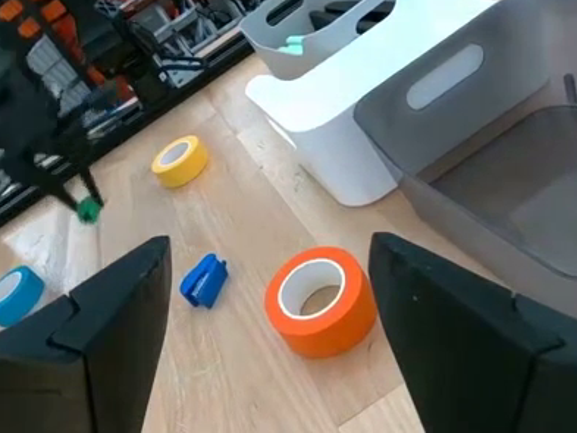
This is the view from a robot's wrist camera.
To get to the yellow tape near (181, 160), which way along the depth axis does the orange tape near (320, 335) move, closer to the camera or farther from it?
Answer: farther
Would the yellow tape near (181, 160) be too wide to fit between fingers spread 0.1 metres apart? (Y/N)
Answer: N
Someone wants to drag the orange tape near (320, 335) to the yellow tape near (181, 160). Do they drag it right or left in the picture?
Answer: left
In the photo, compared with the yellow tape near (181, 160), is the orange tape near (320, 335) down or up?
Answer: down
